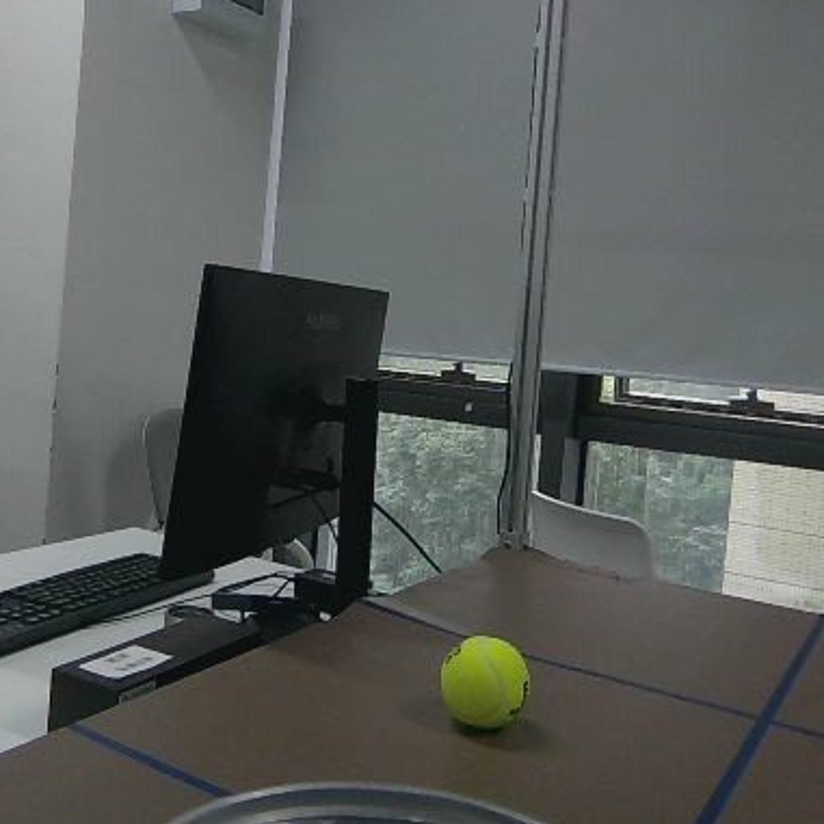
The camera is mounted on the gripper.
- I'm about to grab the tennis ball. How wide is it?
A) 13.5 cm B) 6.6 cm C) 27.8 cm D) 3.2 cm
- B) 6.6 cm
